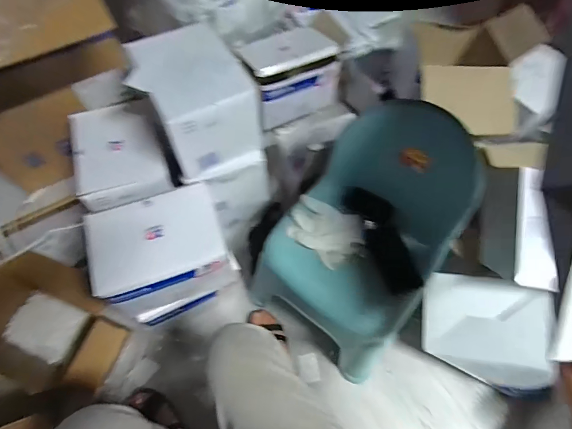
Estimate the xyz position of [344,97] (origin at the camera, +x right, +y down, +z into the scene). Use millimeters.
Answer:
(210, -421, 1294)

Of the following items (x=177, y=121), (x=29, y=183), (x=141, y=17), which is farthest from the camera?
(x=141, y=17)

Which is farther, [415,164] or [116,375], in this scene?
[116,375]

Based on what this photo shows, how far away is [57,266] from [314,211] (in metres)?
0.680

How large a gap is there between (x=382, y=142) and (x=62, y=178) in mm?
911

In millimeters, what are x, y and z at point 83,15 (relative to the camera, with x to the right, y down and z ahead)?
(-383, -376, 683)

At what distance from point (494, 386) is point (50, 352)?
108.6 centimetres

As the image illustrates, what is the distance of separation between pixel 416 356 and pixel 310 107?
790 mm

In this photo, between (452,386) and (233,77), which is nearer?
(233,77)

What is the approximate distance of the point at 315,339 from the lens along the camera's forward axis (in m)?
0.948

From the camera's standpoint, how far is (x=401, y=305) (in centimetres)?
72.7

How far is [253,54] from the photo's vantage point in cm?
106.5

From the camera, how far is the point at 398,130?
0.731m

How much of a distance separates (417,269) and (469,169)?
0.215 metres

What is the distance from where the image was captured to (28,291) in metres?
0.931

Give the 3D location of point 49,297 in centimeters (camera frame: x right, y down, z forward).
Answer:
(-61.2, 21.6, 93.5)

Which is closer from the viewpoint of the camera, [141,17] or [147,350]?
[147,350]

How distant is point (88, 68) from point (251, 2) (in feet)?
1.580

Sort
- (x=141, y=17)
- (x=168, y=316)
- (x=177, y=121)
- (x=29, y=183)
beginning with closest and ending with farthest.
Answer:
1. (x=177, y=121)
2. (x=168, y=316)
3. (x=29, y=183)
4. (x=141, y=17)

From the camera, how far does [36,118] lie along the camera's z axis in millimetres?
912

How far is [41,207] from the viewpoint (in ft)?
3.343

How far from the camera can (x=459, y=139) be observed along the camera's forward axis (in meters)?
0.658

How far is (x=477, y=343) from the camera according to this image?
85.2 centimetres
